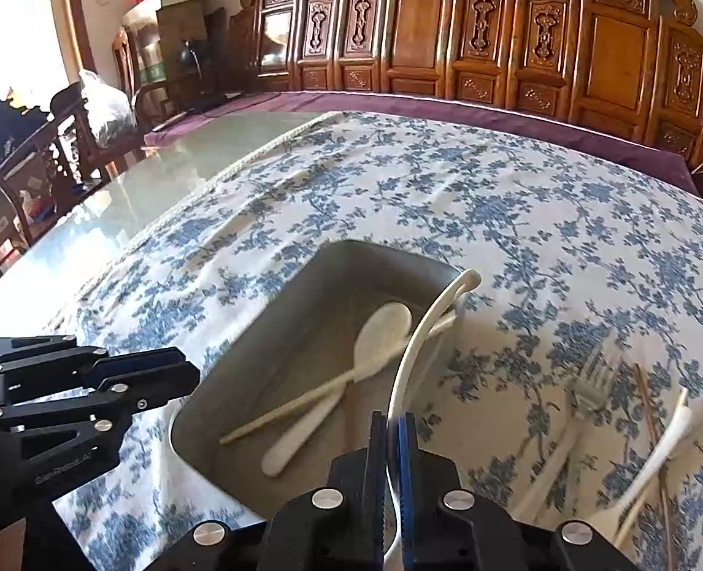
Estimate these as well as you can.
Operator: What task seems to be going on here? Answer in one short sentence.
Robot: The robot seems to be sorting utensils into a grey tray.
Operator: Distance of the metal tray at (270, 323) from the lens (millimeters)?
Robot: 267
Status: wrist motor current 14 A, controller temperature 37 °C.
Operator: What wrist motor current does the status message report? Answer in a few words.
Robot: 14 A
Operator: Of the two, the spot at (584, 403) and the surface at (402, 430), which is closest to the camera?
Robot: surface at (402, 430)
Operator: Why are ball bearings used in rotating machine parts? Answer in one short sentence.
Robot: They reduce friction between moving parts while supporting the load.
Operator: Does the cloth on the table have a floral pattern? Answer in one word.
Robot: Yes
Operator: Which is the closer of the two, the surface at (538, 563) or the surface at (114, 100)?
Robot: surface at (538, 563)
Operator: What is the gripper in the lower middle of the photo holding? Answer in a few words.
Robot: A white plastic utensil
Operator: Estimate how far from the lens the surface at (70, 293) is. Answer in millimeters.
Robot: 423
